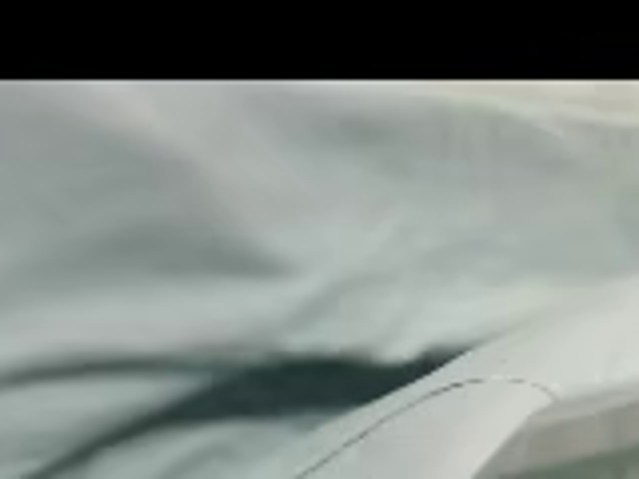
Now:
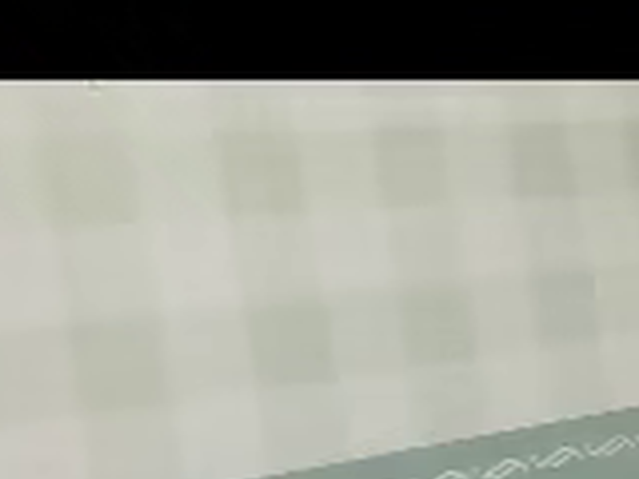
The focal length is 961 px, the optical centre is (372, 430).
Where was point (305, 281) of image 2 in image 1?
[156, 317]
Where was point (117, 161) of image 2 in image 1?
out of view
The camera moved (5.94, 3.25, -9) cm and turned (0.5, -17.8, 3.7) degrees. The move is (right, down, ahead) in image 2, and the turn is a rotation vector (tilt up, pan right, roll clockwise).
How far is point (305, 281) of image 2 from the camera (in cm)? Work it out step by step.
In image 1: (156, 317)
Lens distortion: small
Corrected for the turn = (156, 317) rotated by (-0.5, 17.8, -3.7) degrees = (452, 332)
Parallax in x = 452 - 305 = 147 px
Pixels from centre = 452 - 372 = 80 px
Depth = (focal length * move right - pixels from centre * move ahead) / parallax = (961 * 5.94 - 80 * (-9)) / 147 = (5708.34 - (-720)) / 147 = 6428.34 / 147 = 43.7 cm
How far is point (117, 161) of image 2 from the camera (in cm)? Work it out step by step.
In image 1: out of view, so can't triangulate
Depth ~ 40.7 cm
